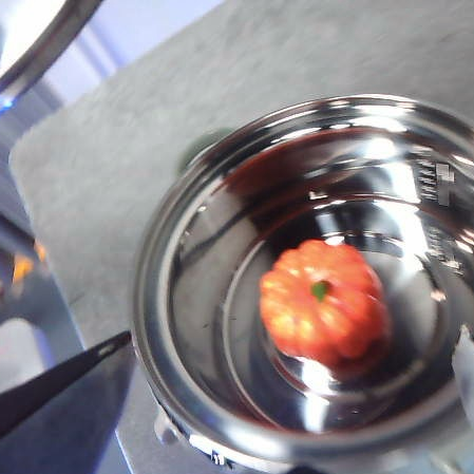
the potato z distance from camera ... potato not found
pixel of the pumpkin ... (322, 298)
